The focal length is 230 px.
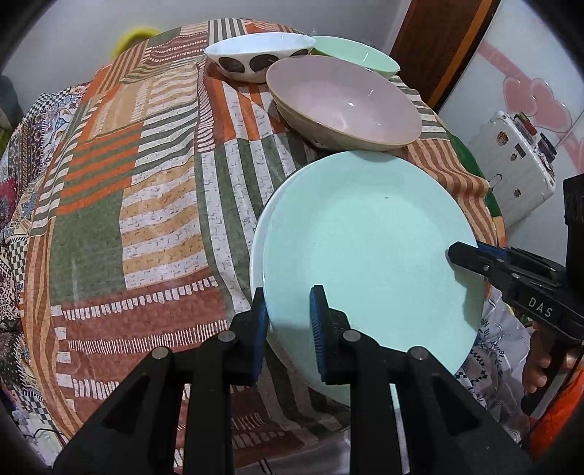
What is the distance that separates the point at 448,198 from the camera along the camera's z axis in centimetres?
16.1

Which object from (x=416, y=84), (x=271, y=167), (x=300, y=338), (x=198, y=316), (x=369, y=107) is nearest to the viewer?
(x=300, y=338)

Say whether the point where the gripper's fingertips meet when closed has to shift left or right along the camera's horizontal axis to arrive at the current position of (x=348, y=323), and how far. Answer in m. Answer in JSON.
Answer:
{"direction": "right", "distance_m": 0.023}

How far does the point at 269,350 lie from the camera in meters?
0.135

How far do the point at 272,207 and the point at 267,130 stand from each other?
0.305 feet

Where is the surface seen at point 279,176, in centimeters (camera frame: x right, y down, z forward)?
(-1.1, -4.9, 17.9)

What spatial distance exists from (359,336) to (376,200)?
112 mm

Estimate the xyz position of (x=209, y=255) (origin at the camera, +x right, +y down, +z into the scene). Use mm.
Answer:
(-58, 13, 150)

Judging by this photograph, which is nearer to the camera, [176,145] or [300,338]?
[300,338]

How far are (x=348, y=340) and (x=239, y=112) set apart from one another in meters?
0.203

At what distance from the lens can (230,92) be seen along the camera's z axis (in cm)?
19.1

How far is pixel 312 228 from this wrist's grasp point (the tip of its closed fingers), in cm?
4.2

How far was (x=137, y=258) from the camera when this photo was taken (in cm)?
15.1

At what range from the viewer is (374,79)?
20.3cm

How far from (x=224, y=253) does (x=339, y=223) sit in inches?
3.16

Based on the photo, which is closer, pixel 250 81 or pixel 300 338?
pixel 300 338

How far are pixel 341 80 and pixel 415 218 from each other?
17.7 centimetres

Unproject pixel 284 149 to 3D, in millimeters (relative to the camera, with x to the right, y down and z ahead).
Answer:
(-7, -74, 183)

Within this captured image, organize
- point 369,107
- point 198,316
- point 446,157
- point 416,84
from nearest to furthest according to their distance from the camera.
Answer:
point 198,316
point 369,107
point 446,157
point 416,84

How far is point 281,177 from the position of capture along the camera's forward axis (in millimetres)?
179

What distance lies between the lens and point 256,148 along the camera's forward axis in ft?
0.590

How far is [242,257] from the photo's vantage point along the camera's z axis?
0.489 ft

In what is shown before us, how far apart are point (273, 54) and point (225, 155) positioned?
0.127 meters

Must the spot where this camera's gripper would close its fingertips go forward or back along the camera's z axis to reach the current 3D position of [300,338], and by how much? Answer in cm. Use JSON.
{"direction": "back", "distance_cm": 2.9}

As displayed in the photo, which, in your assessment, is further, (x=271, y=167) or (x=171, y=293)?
(x=271, y=167)

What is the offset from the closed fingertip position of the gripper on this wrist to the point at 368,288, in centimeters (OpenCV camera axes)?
(4.8, -0.2, 0.2)

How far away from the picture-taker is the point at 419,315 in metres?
0.130
